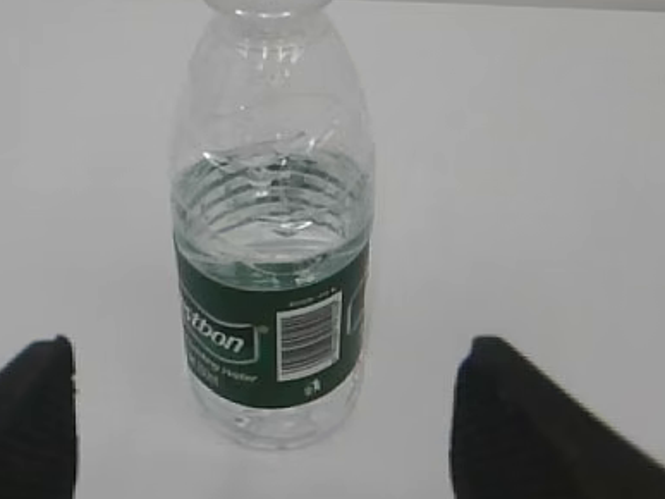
teleop check: sideways distance from claw to the bottle? I need it in centimeters. Use a full sentence. To line the gripper up with the bottle, it needs to move 0.6 cm to the right.
